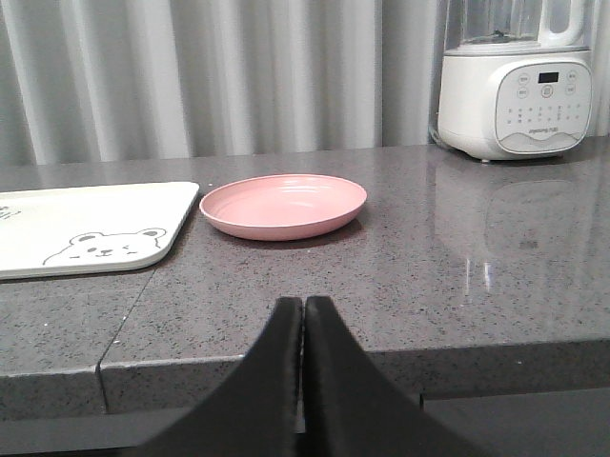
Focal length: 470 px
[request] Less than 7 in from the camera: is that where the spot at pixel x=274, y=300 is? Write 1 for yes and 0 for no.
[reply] 0
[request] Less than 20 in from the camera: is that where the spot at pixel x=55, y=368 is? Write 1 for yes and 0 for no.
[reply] 1
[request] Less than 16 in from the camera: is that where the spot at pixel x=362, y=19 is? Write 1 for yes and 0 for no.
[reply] 0
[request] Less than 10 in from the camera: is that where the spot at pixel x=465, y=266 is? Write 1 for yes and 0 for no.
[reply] 0
